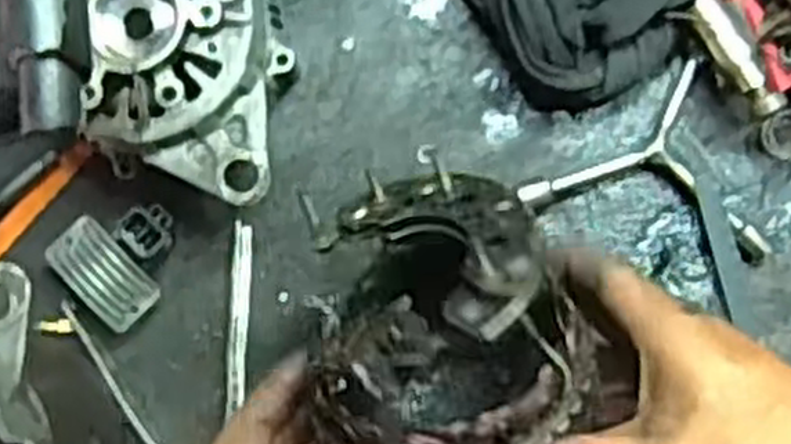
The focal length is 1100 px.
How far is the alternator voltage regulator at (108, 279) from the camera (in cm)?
58.5
